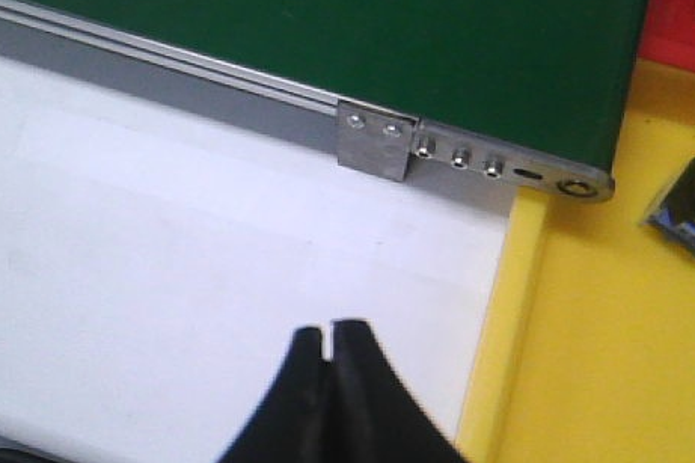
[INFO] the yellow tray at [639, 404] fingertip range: 25 cm.
